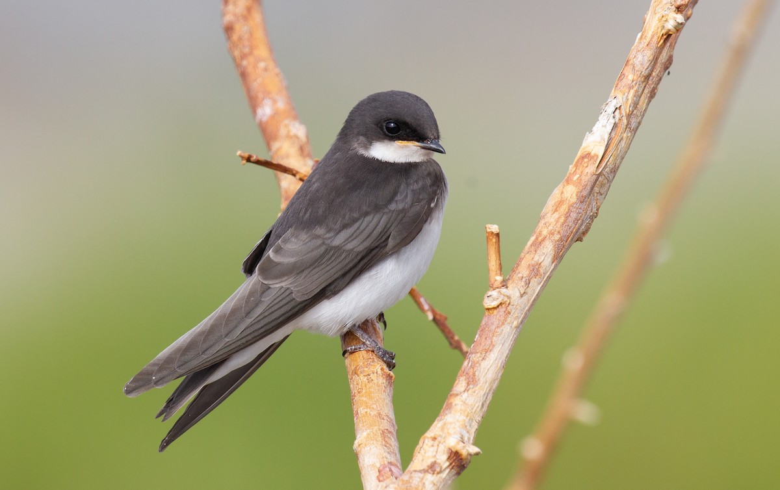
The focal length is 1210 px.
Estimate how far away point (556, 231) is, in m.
0.287
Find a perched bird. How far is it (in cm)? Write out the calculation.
Position in the image: (320, 256)
Endpoints: (161, 450), (436, 125)
Apparent span = sqrt((436 - 161)^2 + (450 - 125)^2) = 426 px
True span ≈ 12.4 cm
Distance = focal length * true span / apparent span = 1210 * 12.4 / 426 = 35.2 cm
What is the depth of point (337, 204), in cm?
35.4
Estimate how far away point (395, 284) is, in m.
0.352
